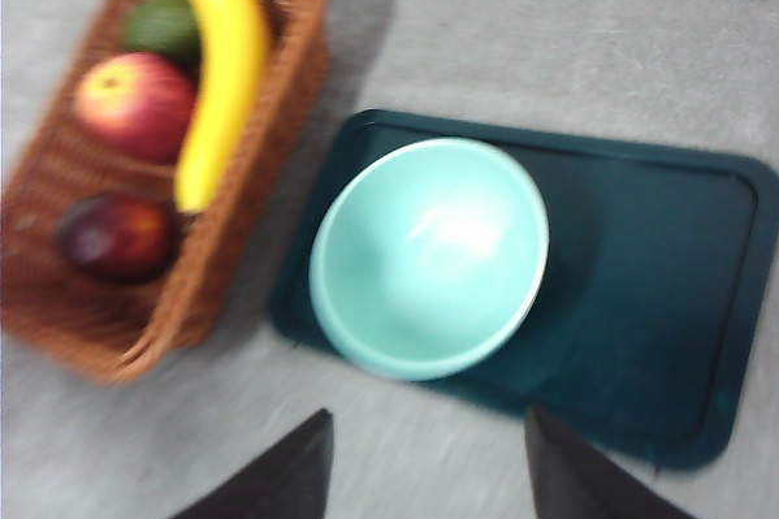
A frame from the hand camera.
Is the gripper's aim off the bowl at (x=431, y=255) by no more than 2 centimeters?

nope

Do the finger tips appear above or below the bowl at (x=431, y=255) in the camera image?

The finger tips appear below the bowl at (x=431, y=255) in the camera image.

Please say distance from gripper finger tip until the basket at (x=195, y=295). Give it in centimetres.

25.0 centimeters from the fingertips.

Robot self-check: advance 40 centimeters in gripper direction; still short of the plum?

nope

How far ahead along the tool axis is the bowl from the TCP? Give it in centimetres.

About 22.2 centimeters.

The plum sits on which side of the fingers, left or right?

Left!

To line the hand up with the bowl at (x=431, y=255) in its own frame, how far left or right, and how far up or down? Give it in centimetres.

In the end effector's frame, pointing the fingers straight at the bowl at (x=431, y=255) calls for a shift of 0.2 centimeters to the right and 3.5 centimeters down.

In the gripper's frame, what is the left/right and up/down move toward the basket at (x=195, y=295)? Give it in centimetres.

You'd move 13.2 centimeters to the left and 5.4 centimeters down.

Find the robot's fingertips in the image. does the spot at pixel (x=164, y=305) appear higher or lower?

The spot at pixel (x=164, y=305) is higher in the image.

